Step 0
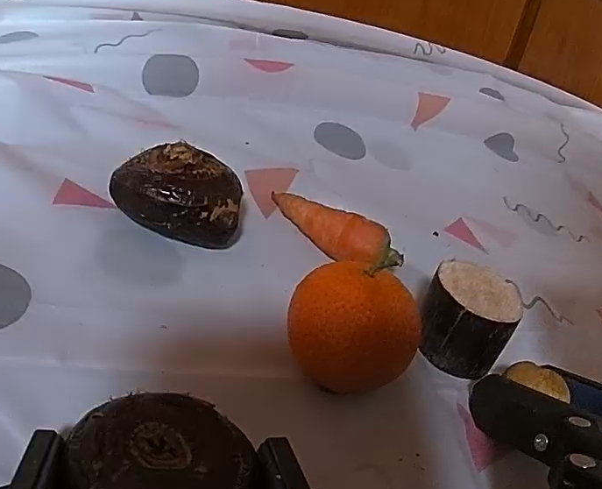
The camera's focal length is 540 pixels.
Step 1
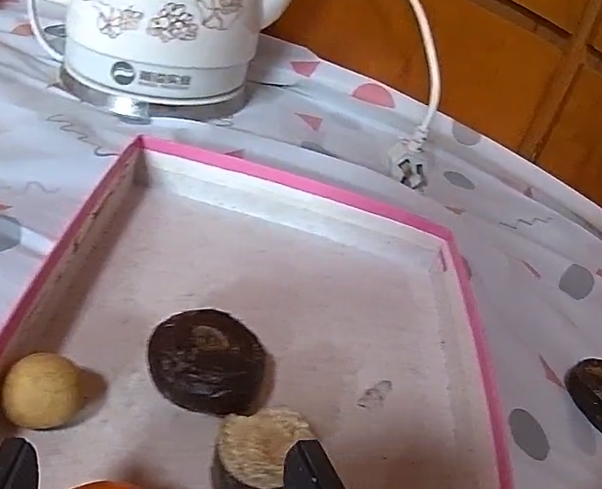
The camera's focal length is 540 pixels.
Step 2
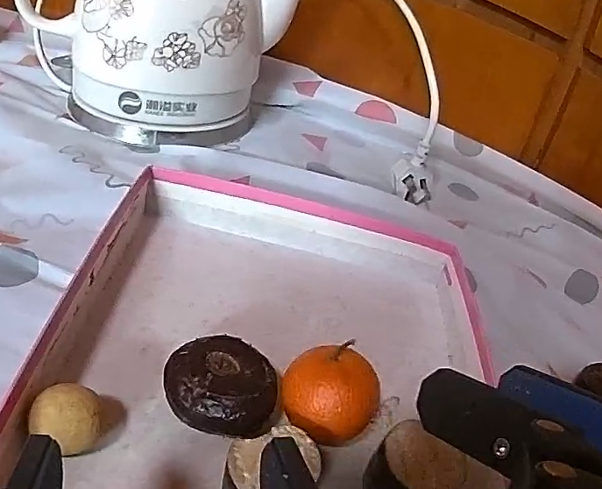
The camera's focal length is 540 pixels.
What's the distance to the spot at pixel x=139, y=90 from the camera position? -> 36.2 centimetres.
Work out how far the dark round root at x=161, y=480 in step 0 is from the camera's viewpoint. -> 9.5 centimetres.
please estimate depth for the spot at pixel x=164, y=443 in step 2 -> 18.8 centimetres.
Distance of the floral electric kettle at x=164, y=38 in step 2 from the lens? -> 34.2 centimetres.
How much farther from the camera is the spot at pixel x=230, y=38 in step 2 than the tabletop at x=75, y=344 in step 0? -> 22.7 centimetres.
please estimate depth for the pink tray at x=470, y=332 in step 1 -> 24.8 centimetres.
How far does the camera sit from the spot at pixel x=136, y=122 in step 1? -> 36.3 centimetres.
